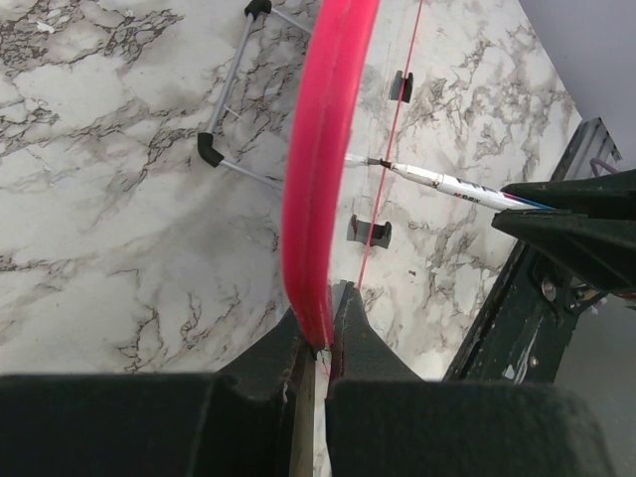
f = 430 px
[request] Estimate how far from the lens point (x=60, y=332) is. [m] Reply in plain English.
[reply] Somewhere near 0.244 m.
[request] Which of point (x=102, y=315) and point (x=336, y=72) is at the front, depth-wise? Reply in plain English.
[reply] It's point (x=336, y=72).
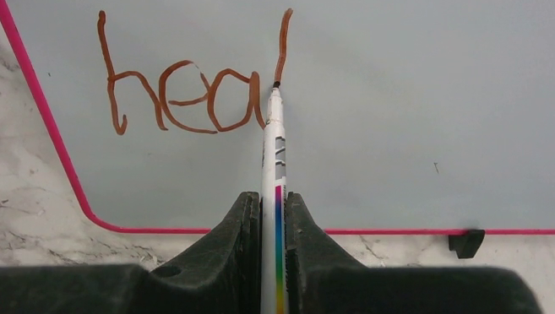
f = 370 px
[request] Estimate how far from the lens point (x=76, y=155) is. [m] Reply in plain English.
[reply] Somewhere near 0.222 m.
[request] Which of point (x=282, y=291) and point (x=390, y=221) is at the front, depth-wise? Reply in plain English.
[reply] It's point (x=282, y=291).
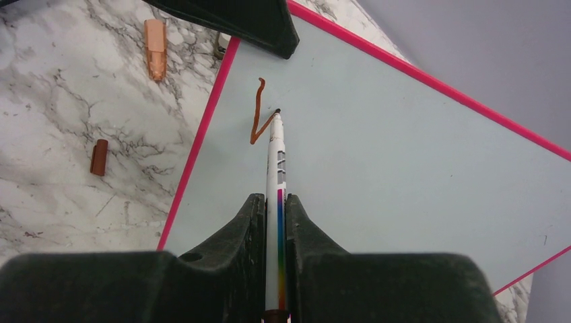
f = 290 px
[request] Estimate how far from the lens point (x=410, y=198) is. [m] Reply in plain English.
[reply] Somewhere near 0.261 m.
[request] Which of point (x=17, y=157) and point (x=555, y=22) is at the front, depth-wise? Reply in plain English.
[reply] It's point (x=17, y=157).
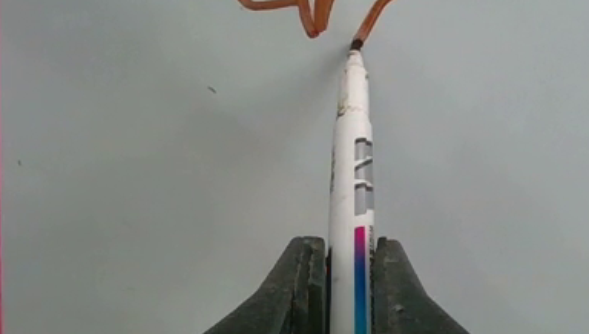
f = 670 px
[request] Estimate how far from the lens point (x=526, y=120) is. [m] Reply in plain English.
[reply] Somewhere near 0.206 m.
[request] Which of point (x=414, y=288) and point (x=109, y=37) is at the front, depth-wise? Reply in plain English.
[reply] It's point (x=414, y=288).
